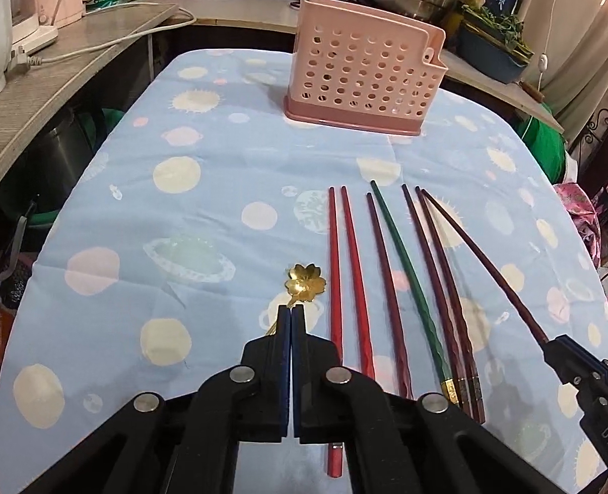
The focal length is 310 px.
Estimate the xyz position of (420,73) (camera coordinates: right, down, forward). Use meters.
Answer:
(0.139, -0.200, 0.302)

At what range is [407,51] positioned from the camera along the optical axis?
276 mm

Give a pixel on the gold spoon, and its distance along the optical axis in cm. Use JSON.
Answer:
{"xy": [304, 285], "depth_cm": 22.4}

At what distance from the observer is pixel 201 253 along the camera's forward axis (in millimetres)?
225

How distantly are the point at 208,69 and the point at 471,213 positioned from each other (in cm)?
41.5

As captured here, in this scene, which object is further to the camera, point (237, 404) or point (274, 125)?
point (274, 125)

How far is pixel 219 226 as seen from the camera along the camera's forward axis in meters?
0.24

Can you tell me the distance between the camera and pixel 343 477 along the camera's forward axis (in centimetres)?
15.3

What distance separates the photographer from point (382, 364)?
7.91 inches

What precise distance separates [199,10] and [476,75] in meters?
0.68

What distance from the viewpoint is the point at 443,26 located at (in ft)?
2.23

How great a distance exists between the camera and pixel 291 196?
27.3 cm

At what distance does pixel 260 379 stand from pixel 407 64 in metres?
0.35

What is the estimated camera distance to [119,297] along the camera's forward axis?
0.19m

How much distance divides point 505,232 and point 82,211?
17.14 inches

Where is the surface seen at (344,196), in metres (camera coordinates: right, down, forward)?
(0.038, -0.047, 0.284)

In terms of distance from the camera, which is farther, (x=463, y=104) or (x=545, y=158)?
(x=545, y=158)

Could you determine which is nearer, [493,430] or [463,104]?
[493,430]
